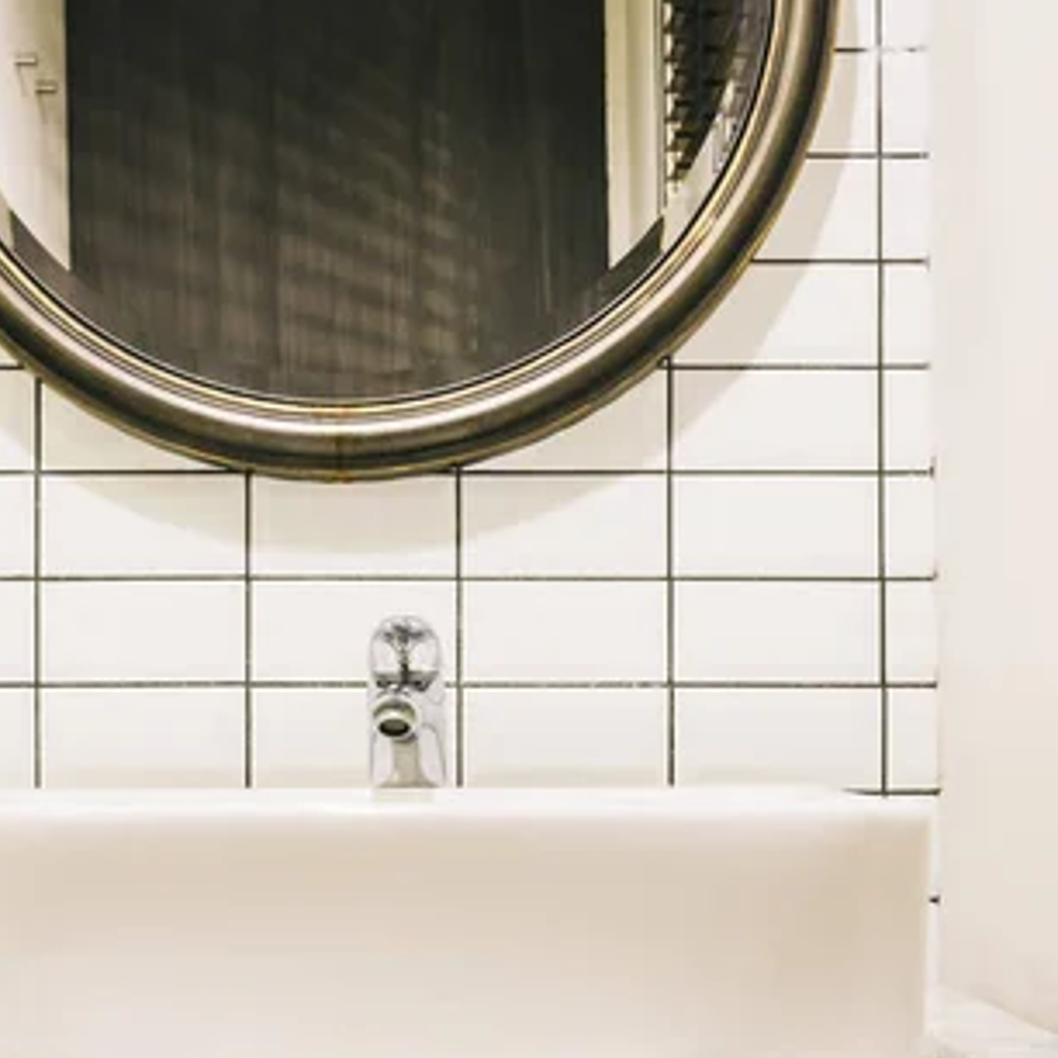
Q1. What's the camera's distance to the chrome faucet?
[1] 0.94 metres
[2] 1.67 metres
A1. [2]

Q2. What's the camera's distance to the white ceramic basin?
[1] 1.52 metres
[2] 0.73 metres
A2. [1]

Q3. width of the chrome faucet?
[1] 0.03 metres
[2] 0.10 metres
[3] 0.04 metres
[4] 0.07 metres
A3. [3]

Q4. The white ceramic basin at (388, 935) and the chrome faucet at (406, 707): distance?
[1] 0.19 metres
[2] 0.35 metres
[3] 0.66 metres
A4. [1]

